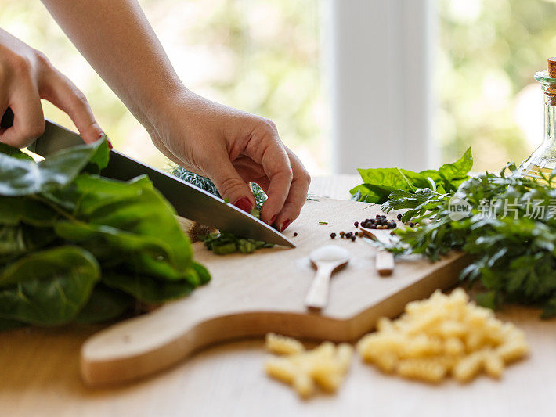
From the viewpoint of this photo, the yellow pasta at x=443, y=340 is 0.73 m away.
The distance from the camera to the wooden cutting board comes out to 0.80 m.
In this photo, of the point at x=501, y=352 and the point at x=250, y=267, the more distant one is the point at x=250, y=267.
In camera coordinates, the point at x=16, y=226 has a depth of 0.76 m.
